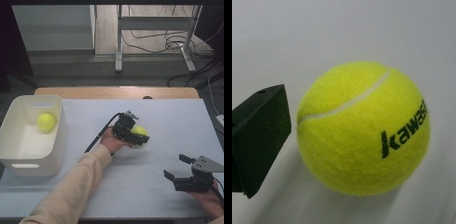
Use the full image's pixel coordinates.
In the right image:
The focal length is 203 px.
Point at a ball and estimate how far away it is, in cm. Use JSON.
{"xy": [363, 128], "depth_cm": 7.4}
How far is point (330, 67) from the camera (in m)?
0.158
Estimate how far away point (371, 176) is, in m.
0.078
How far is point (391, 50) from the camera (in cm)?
18.2
